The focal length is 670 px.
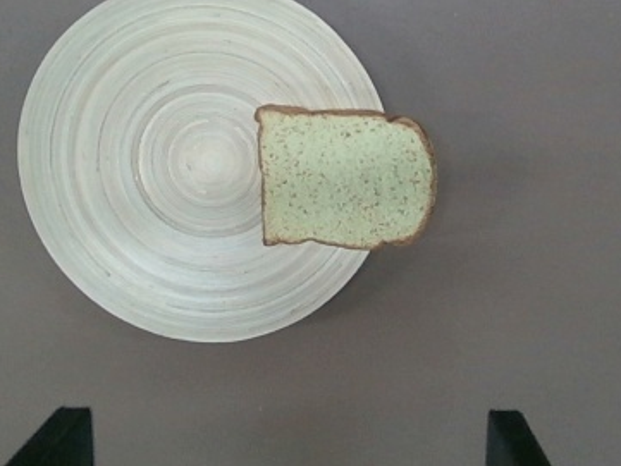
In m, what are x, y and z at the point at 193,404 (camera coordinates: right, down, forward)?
(-0.108, 0.157, 0.637)

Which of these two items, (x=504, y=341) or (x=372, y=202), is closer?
(x=372, y=202)

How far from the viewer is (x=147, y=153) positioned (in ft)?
1.814

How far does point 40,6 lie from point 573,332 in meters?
0.540

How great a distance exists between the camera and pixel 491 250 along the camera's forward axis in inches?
23.05

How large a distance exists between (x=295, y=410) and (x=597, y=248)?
311mm

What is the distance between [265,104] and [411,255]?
184 mm

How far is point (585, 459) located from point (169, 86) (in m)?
0.516

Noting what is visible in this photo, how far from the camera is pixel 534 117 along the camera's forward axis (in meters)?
0.550

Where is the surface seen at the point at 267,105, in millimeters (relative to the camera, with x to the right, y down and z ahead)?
(-34, -103, 532)

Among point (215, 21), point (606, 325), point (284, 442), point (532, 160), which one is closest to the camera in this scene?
point (215, 21)

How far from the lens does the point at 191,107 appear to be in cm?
54.1

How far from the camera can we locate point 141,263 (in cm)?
57.3

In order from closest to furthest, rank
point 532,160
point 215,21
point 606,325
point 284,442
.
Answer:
point 215,21 → point 532,160 → point 606,325 → point 284,442

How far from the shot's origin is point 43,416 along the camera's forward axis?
643mm

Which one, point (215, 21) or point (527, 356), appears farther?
point (527, 356)

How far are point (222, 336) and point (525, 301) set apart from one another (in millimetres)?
269

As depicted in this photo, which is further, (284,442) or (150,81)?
(284,442)

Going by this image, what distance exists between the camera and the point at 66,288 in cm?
60.5

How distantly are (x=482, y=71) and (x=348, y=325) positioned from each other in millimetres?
253

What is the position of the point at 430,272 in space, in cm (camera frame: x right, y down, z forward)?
(10.7, 3.4, 59.3)

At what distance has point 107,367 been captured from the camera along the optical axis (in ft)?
2.058

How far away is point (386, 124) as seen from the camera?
494 mm
